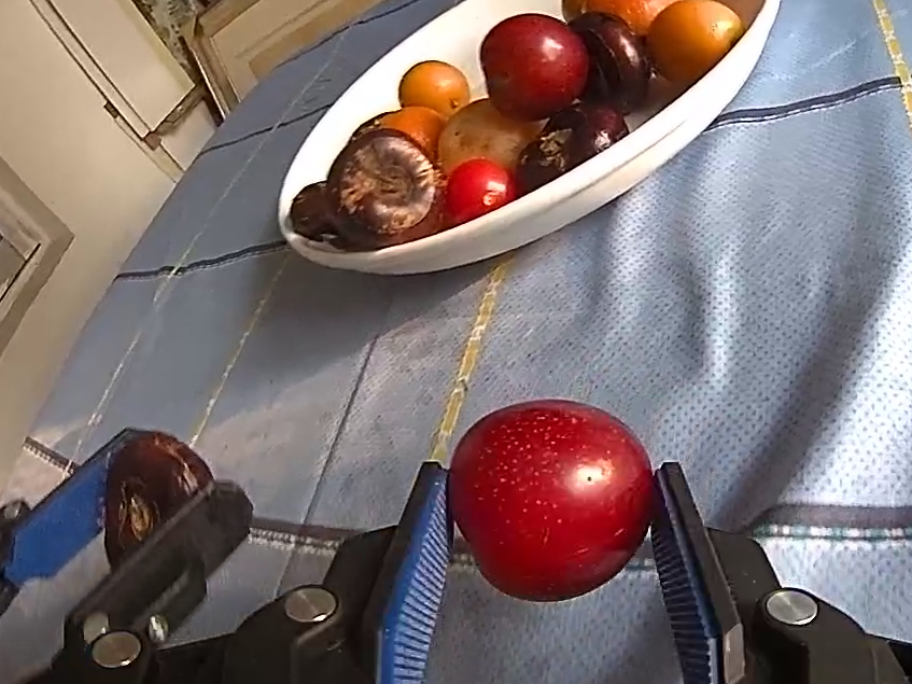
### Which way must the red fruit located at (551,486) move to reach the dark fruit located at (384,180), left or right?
left

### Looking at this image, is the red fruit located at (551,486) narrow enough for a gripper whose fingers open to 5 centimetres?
Yep

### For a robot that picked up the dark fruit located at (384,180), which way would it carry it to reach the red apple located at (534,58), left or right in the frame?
right

